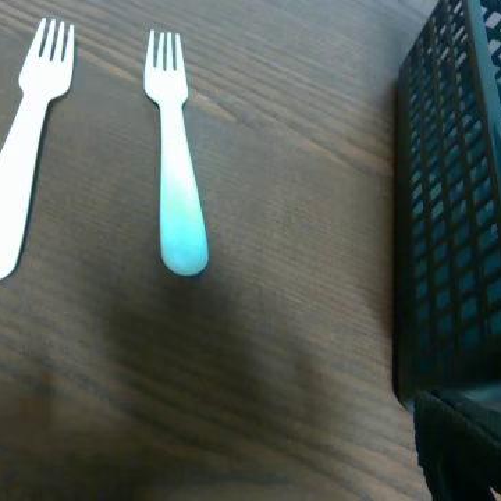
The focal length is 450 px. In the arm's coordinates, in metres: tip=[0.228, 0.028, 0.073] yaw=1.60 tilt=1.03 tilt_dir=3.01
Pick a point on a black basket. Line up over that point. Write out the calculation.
Black basket: at (490, 103)
Going straight down, the gripper lands at: (137, 461)
Offset right in the picture ≈ 0.128 m
Offset up in the picture ≈ 0.133 m
Picture right, in the arm's axes = (cos(yaw), sin(yaw)) = (cos(1.60), sin(1.60)) = (-0.029, 1.000)
Picture up, in the arm's axes = (-sin(yaw), cos(yaw)) = (-1.000, -0.029)
Move = offset right × picture right + offset up × picture up = 0.128 × (-0.029, 1.000) + 0.133 × (-1.000, -0.029) = (-0.137, 0.124) m
Target = tip + move = (0.228, 0.028) + (-0.137, 0.124) = (0.091, 0.152) m
Length of the move = √((-0.137)² + 0.124²) = 0.185 m
Lined up before moving (within 0.02 m)? 0.185 ≥ 0.02, so no
